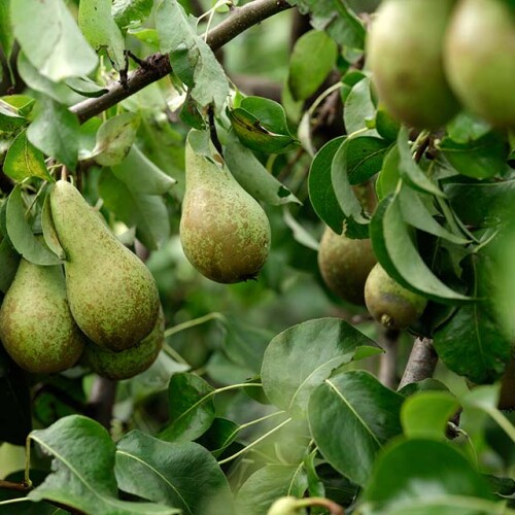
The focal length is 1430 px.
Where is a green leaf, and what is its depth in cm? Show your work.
Pixel: (475, 330)
Endpoints: (473, 381), (478, 255)
Size in the image = sqrt((478 - 473)**2 + (381 - 255)**2) = 126 px
Physical size ~ 7.6 cm
Distance from the camera = focal length * physical size / size in the image = 1430 * 7.6 / 126 = 86.3 cm
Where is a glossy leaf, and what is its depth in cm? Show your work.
Pixel: (309, 359)
Endpoints: (264, 389), (355, 329)
Size in the image = sqrt((355 - 264)**2 + (389 - 329)**2) = 109 px
Physical size ~ 7.2 cm
Distance from the camera = focal length * physical size / size in the image = 1430 * 7.2 / 109 = 94.5 cm
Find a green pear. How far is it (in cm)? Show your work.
Pixel: (102, 275)
Endpoints: (57, 182), (135, 343)
Size in the image = sqrt((135 - 57)**2 + (343 - 182)**2) = 179 px
Physical size ~ 12.2 cm
Distance from the camera = focal length * physical size / size in the image = 1430 * 12.2 / 179 = 97.5 cm
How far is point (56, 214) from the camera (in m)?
0.99
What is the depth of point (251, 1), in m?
0.98
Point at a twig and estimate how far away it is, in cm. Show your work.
Pixel: (419, 363)
Endpoints: (401, 388), (431, 340)
Size in the image = sqrt((431 - 401)**2 + (388 - 340)**2) = 57 px
Physical size ~ 4.0 cm
Distance from the camera = focal length * physical size / size in the image = 1430 * 4.0 / 57 = 100.4 cm
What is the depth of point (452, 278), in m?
0.89
